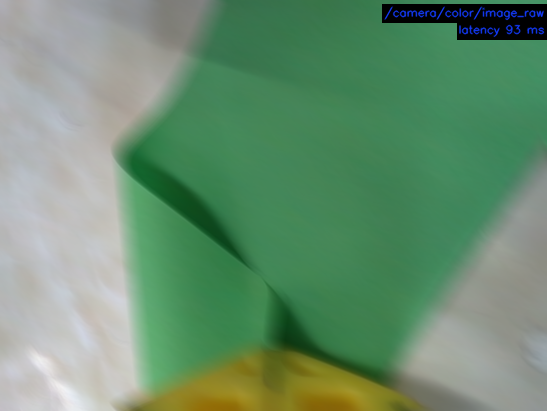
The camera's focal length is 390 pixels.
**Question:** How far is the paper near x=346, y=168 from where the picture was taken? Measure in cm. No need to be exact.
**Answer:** 9

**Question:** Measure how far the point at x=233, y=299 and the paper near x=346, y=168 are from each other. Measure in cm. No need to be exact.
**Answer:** 4

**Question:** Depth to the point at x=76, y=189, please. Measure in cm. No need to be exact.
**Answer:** 16

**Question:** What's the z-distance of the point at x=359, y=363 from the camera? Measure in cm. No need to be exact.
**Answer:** 8

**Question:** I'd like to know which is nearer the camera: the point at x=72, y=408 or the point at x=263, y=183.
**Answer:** point at x=263, y=183

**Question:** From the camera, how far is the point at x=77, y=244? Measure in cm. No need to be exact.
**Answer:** 15

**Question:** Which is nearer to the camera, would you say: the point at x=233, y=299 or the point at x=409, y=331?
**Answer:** point at x=409, y=331

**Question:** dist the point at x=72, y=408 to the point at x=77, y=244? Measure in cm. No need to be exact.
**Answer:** 6

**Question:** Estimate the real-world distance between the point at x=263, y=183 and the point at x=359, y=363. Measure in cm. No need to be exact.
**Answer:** 5

